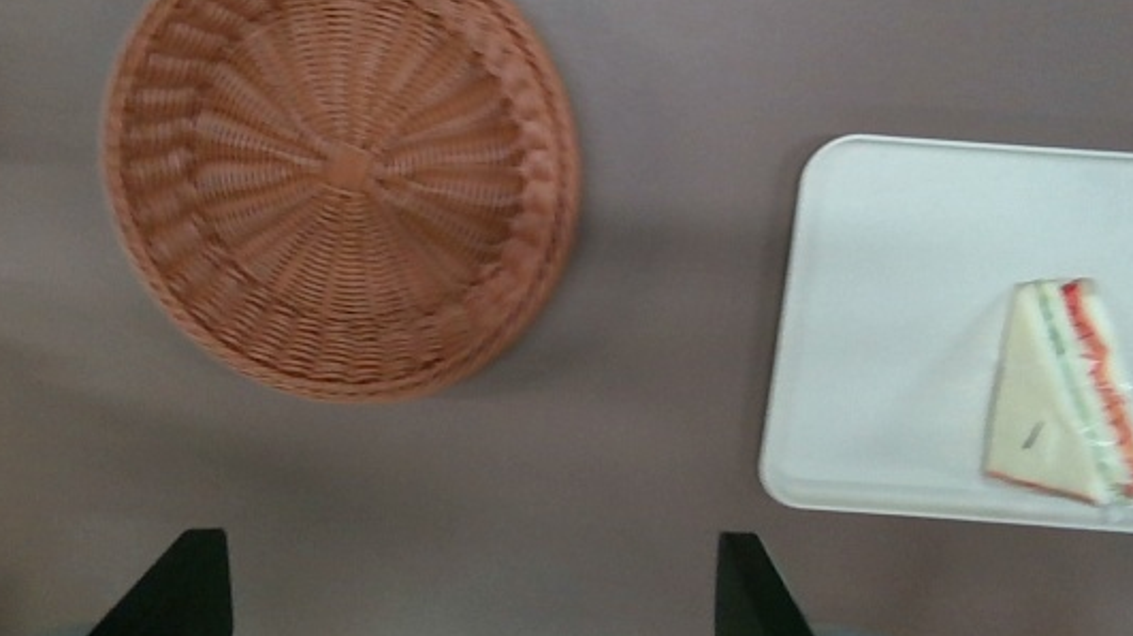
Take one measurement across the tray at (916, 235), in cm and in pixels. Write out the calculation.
True size ≈ 26.7 cm
Opposite edges: (987, 519), (1014, 145)
Apparent size = √((1014 − 987)² + (519 − 145)²) = 375 px
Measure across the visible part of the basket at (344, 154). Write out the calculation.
True size ≈ 28.8 cm
Opposite edges: (105, 160), (577, 160)
Apparent size = 577 − 105 = 472 px
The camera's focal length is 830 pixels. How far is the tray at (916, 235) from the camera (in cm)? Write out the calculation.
Distance from the camera = focal length × true size ÷ apparent size = 830 × 26.7 ÷ 375 = 59.1 cm
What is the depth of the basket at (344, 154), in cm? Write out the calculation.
Distance from the camera = focal length × true size ÷ apparent size = 830 × 28.8 ÷ 472 = 50.6 cm
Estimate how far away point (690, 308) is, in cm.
56.7
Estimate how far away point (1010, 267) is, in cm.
54.7
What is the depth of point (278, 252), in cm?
55.6
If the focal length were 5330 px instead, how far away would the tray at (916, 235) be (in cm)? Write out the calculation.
Distance from the camera = focal length × true size ÷ apparent size = 5330 × 26.7 ÷ 375 = 379.5 cm
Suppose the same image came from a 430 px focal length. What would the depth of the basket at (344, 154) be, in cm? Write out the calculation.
Distance from the camera = focal length × true size ÷ apparent size = 430 × 28.8 ÷ 472 = 26.2 cm
